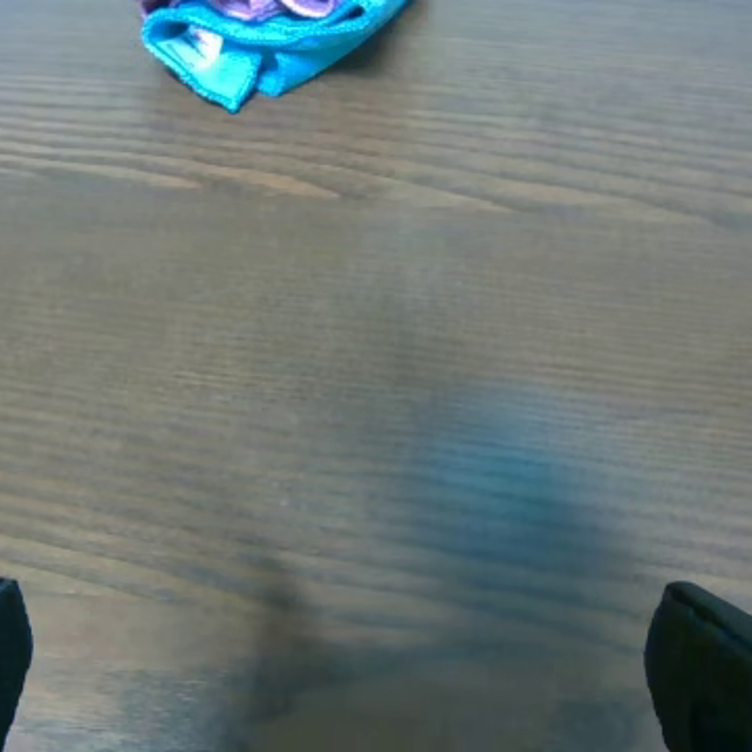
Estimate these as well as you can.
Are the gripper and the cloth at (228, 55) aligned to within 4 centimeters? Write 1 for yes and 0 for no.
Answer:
0
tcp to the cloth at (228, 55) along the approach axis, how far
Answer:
29.1 centimeters
